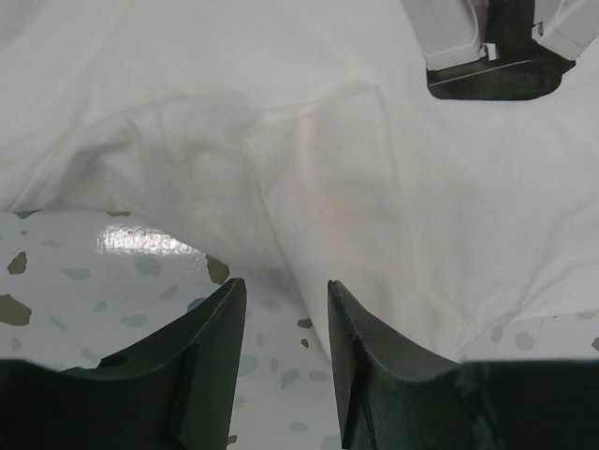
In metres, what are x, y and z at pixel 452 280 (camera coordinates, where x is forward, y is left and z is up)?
(0.212, -0.086, -0.031)

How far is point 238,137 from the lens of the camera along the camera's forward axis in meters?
0.179

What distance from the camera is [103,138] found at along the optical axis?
0.163 meters

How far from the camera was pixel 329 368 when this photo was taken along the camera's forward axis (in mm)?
215

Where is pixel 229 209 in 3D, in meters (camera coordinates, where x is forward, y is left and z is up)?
(0.190, 0.039, 0.010)

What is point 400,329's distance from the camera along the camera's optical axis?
0.703 ft

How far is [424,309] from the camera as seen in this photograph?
0.214m

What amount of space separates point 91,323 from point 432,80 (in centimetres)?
22.2

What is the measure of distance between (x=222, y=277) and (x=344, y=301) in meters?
0.100

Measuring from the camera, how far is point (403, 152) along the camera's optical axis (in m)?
0.194

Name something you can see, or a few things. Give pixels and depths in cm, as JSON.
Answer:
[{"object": "speckled table", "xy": [94, 272], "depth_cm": 18.9}, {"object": "white t-shirt", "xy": [374, 187], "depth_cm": 19.6}]

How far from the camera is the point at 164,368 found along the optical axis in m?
0.065

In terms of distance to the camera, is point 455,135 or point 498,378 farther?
point 455,135

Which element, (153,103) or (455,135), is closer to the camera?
(153,103)

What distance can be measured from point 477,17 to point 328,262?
0.482 ft

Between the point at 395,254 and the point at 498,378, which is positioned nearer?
the point at 498,378

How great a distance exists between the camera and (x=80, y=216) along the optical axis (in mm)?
183

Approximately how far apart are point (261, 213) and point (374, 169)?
0.064 m
